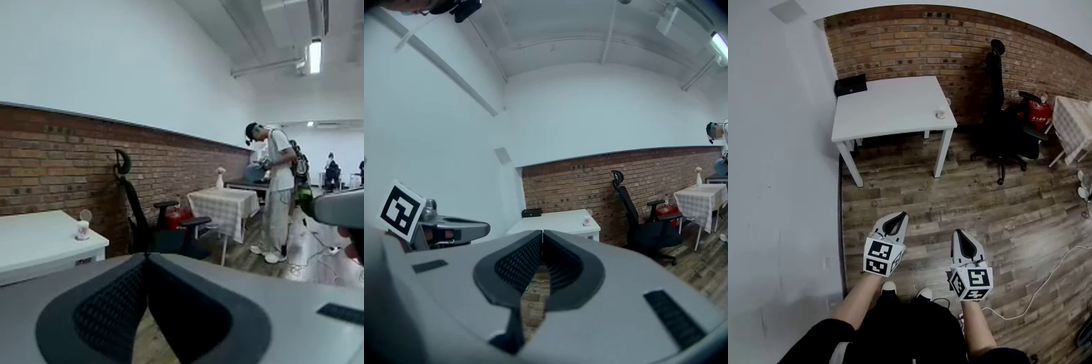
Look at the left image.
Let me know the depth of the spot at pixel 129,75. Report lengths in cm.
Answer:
135.6 centimeters
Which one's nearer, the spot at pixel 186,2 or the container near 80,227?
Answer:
the container near 80,227
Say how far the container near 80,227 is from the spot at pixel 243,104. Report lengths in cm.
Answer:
392.2 centimeters
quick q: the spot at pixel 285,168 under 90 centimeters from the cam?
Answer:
no
